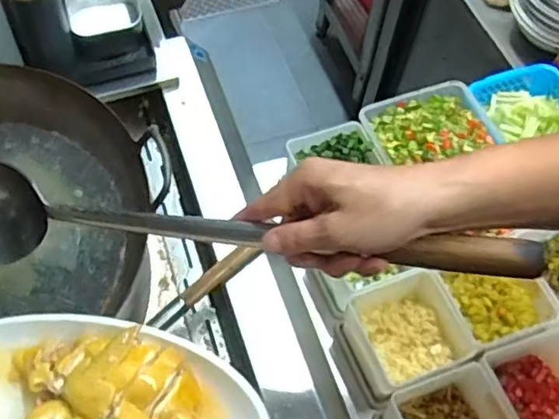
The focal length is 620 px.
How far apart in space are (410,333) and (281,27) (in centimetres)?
166.3

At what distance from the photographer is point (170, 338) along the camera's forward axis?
55.3cm

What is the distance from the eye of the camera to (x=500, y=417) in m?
0.71

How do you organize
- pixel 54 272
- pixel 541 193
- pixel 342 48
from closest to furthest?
pixel 541 193
pixel 54 272
pixel 342 48

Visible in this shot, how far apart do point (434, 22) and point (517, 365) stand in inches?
31.71

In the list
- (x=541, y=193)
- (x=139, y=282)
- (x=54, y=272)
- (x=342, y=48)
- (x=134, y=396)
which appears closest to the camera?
(x=541, y=193)

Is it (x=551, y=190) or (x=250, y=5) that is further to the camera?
(x=250, y=5)

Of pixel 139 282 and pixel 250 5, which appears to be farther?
pixel 250 5

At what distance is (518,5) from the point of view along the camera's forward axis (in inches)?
43.06

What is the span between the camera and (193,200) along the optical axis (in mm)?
867

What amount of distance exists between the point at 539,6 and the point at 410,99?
339mm

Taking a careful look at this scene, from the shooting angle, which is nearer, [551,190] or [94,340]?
[551,190]

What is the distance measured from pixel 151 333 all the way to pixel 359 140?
44.3 centimetres

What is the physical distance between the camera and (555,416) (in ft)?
2.50

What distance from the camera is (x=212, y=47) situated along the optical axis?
214.2 cm

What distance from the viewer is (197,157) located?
2.852 feet

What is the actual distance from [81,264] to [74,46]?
13.32 inches

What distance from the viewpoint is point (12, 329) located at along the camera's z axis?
557mm

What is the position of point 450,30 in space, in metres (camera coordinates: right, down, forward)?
(0.360, -0.378, 1.333)

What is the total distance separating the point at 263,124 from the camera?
208.7cm

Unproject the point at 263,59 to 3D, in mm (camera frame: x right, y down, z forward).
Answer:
(-55, -529, 2176)

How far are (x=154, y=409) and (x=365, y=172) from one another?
10.22 inches

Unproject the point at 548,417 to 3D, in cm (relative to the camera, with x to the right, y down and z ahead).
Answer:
(31.0, 24.1, 76.3)
